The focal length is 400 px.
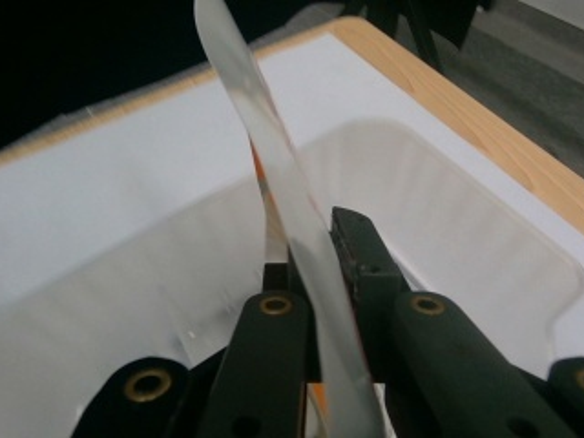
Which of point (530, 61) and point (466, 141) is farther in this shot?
point (530, 61)

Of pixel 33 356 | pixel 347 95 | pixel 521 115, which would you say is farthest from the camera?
pixel 521 115

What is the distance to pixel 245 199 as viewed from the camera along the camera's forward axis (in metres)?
0.195

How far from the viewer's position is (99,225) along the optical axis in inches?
11.36

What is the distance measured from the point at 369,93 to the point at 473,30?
1.467 m

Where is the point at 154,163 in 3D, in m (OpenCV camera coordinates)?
(-0.112, -0.045, 0.321)

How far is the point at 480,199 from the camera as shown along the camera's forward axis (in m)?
0.183

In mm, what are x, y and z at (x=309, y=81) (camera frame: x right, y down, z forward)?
(16, -131, 377)

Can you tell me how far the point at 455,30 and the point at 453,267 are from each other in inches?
50.60

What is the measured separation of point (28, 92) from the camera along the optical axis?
1.057 metres

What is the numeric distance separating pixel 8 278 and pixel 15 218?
0.172 feet

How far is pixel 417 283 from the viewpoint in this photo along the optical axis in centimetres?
24.9

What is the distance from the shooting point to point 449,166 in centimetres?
19.1

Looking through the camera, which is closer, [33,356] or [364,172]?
[33,356]

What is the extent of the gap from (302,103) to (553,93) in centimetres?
131.9

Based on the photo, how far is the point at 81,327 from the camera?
0.190 m

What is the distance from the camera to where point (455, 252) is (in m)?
0.210
